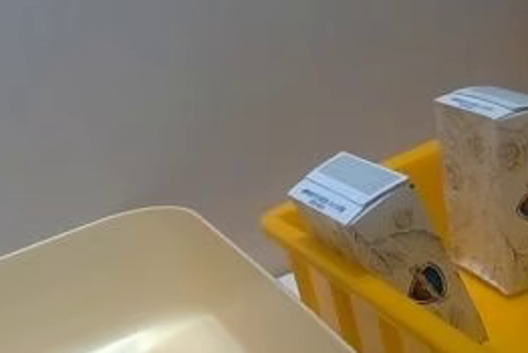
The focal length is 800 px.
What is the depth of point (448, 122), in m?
0.426
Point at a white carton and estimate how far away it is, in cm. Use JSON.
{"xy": [496, 132], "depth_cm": 38.5}
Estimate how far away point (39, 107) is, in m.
0.445
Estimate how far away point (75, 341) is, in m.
0.477
